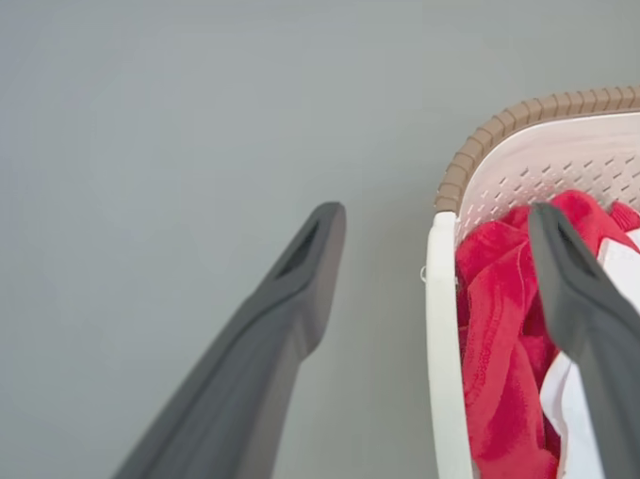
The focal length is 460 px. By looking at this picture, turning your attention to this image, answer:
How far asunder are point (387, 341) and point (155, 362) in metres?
0.14

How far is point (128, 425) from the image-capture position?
30.4cm

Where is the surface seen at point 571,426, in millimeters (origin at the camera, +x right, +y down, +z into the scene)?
(112, 86, 196)

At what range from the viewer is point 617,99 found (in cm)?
17.9

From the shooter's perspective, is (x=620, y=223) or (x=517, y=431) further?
(x=620, y=223)

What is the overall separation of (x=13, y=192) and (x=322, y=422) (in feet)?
0.88

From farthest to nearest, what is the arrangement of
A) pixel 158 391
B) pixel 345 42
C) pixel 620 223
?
pixel 345 42 → pixel 158 391 → pixel 620 223

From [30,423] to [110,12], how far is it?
12.59 inches

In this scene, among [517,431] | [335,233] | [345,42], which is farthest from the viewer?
[345,42]

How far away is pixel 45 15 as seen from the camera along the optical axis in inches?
16.59

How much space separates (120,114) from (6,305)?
150 millimetres

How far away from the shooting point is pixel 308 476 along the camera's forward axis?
0.28 m

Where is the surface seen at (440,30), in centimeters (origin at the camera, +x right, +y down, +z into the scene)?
(10.3, -18.4, 37.8)

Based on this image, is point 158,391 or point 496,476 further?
point 158,391

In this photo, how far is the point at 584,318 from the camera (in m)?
0.07

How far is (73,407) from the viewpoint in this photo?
310mm

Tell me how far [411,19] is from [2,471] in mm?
420

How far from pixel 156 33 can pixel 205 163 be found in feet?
0.45

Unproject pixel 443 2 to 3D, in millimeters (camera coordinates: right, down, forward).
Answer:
(109, -217, 389)

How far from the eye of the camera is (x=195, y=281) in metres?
0.33

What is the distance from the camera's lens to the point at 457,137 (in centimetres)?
34.1

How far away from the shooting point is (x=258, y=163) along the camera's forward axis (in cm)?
35.2

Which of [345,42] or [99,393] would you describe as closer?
[99,393]
